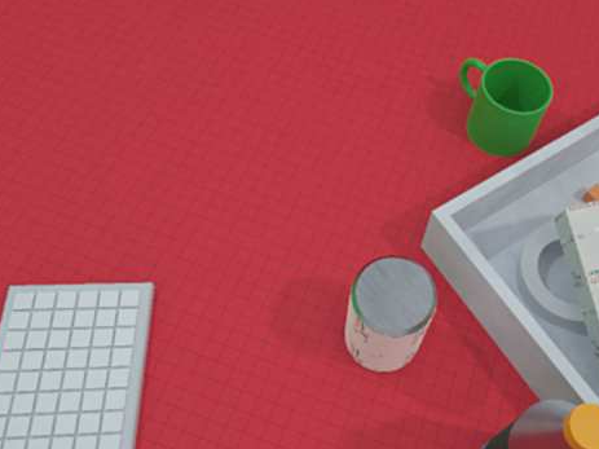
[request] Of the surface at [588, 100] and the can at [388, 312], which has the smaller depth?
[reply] Looks like the can at [388, 312].
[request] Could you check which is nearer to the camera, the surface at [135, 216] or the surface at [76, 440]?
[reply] The surface at [76, 440], by the look of it.
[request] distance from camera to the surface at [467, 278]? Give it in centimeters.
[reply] It's about 62.2 cm away.
